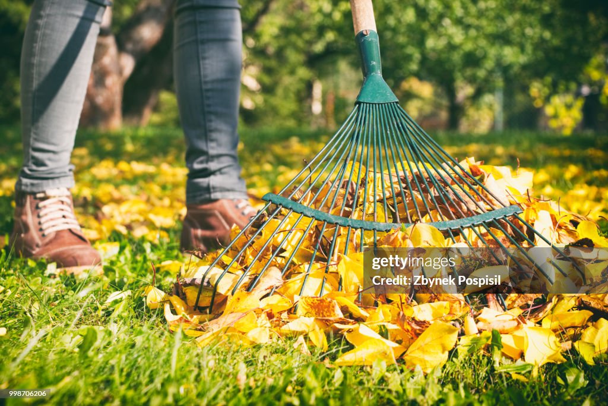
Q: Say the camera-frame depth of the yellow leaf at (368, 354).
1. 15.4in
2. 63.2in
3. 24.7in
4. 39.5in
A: 4. 39.5in
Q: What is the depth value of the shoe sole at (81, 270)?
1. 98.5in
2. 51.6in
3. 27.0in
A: 2. 51.6in
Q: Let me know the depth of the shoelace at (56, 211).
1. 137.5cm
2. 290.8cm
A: 1. 137.5cm
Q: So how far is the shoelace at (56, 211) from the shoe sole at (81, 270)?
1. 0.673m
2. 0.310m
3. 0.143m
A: 3. 0.143m
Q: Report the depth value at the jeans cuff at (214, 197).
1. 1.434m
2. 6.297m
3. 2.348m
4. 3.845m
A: 1. 1.434m
